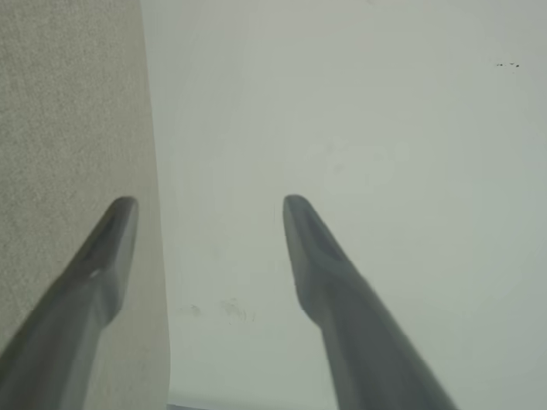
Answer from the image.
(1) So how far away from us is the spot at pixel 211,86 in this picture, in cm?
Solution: I'd say 62.2cm.
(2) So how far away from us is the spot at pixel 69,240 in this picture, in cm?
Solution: I'd say 22.1cm.
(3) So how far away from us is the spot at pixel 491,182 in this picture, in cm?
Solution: I'd say 75.8cm.
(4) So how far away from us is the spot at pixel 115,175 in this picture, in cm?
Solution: I'd say 28.5cm.
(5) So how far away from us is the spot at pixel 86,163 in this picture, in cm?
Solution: I'd say 23.3cm.
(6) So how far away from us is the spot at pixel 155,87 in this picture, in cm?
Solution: I'd say 61.5cm.
